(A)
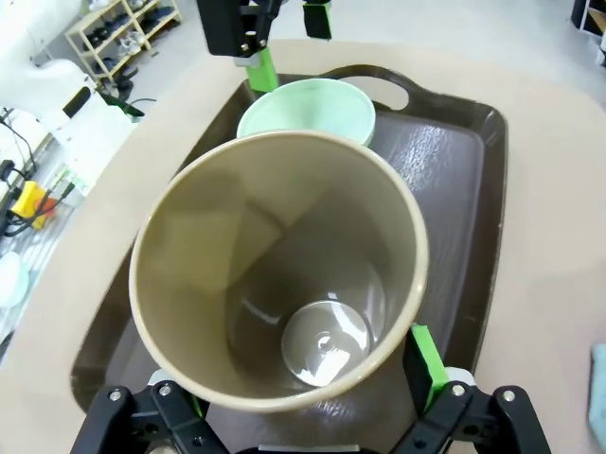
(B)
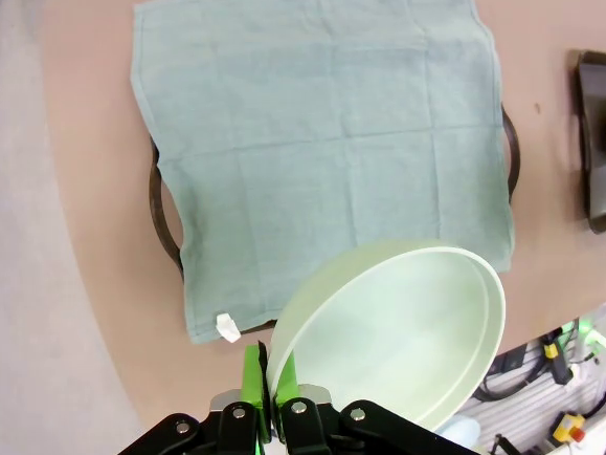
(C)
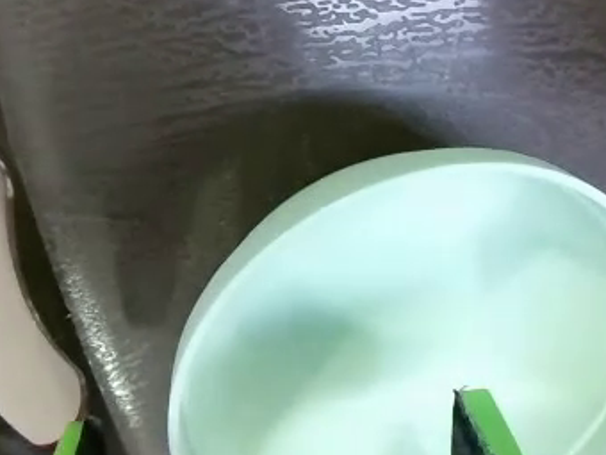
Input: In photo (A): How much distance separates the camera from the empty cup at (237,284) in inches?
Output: 6.5
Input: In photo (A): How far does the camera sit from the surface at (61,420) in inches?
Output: 9.3
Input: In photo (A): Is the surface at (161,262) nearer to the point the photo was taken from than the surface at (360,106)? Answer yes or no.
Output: Yes
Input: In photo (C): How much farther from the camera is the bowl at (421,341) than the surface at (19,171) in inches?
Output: 0.9
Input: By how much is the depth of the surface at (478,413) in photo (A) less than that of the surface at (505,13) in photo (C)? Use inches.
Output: 2.5
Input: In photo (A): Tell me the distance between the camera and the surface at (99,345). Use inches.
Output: 9.9
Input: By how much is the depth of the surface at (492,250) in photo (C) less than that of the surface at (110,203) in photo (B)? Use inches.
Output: 8.4
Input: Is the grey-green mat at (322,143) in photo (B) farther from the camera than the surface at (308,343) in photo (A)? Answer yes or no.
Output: Yes
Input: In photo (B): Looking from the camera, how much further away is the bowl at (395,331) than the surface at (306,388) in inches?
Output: 2.0
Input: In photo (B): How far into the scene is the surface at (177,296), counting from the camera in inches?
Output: 16.0
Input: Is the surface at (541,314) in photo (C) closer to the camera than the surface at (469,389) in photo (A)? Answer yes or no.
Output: No
